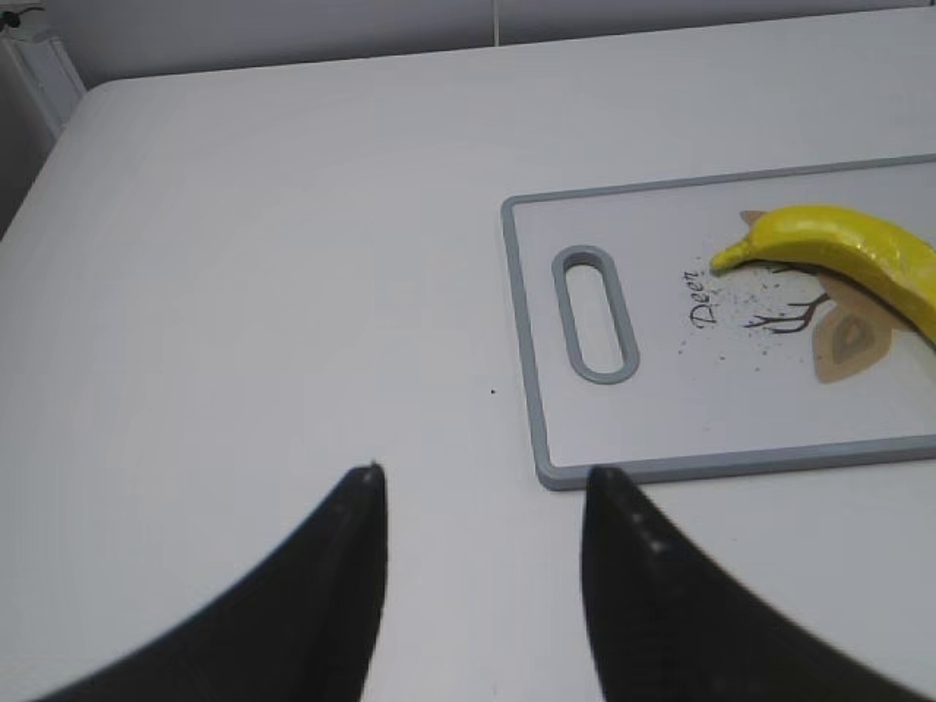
Input: From which side should air be blown at the banana to move it away from the photo's middle, right or left?
Output: Left.
Input: To push the handle toward the banana, should I put my hand on the left or right side of the handle, as seen from the camera?
Output: Left.
Input: If the handle were slid left in the camera's view with the gripper held still, would the two get closer?
Output: Yes.
